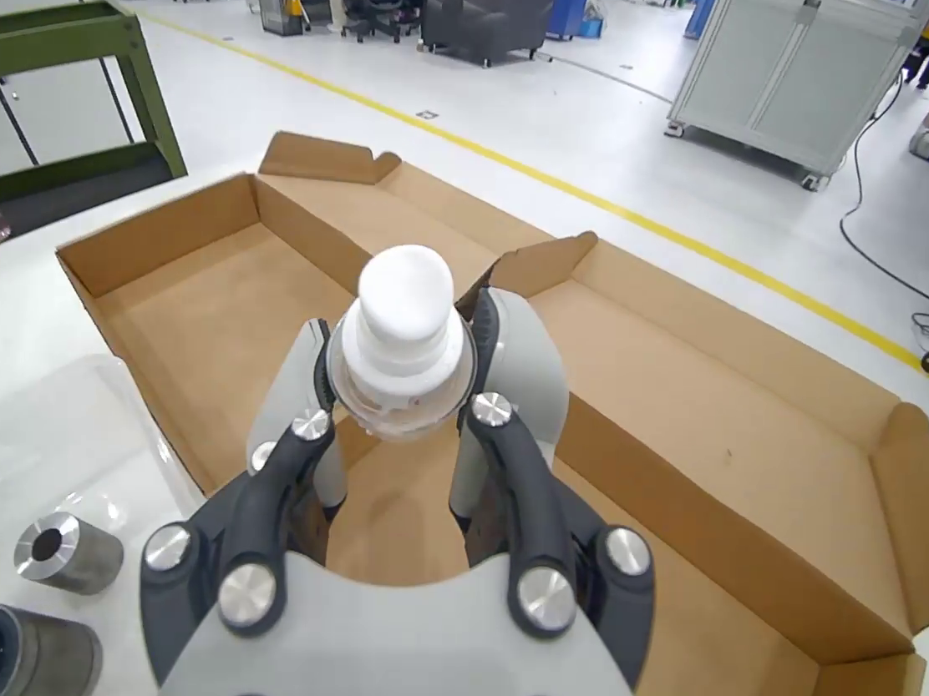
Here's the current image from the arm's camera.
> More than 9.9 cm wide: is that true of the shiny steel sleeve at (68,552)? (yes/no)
No.
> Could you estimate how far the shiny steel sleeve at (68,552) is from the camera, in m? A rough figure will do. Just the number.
0.22
